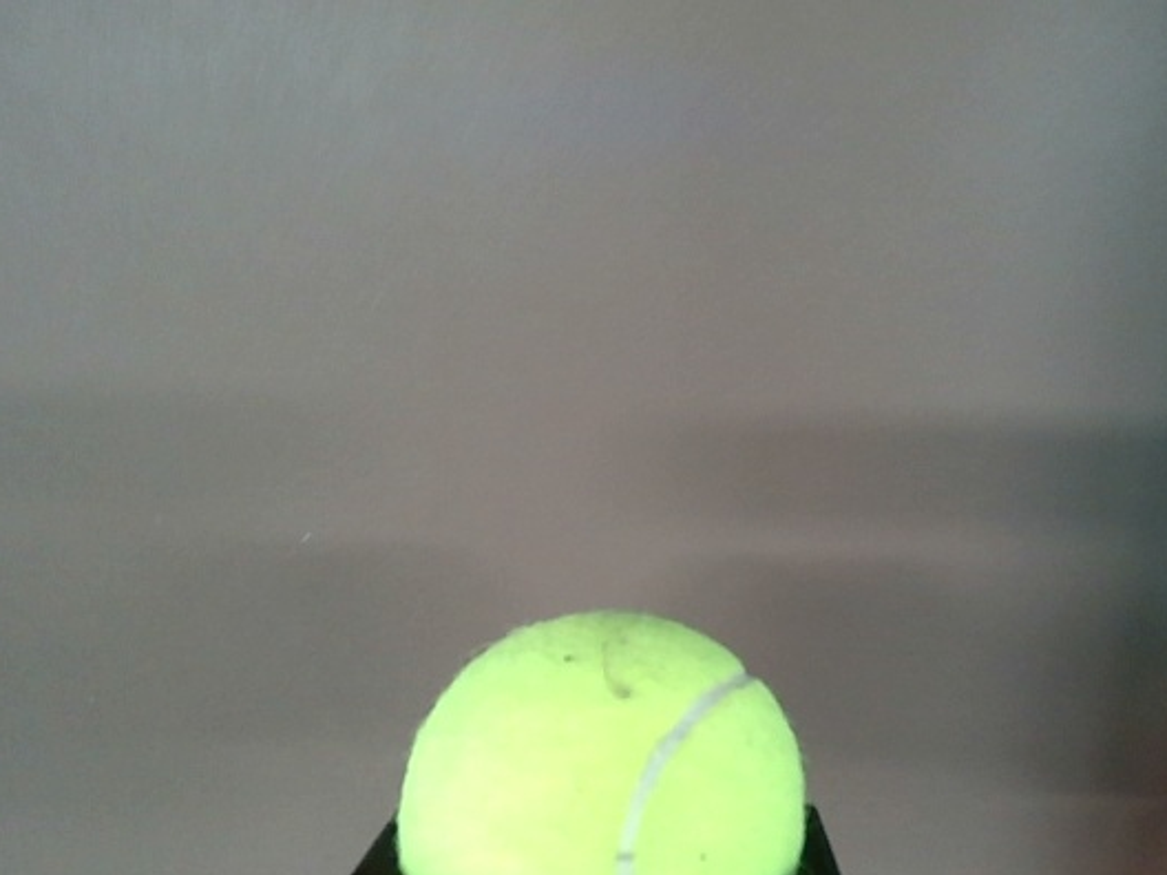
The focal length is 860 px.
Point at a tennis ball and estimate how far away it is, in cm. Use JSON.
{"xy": [600, 823], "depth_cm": 11.3}
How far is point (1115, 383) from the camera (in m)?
0.238
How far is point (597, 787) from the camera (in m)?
0.114
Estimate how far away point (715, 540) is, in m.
0.252
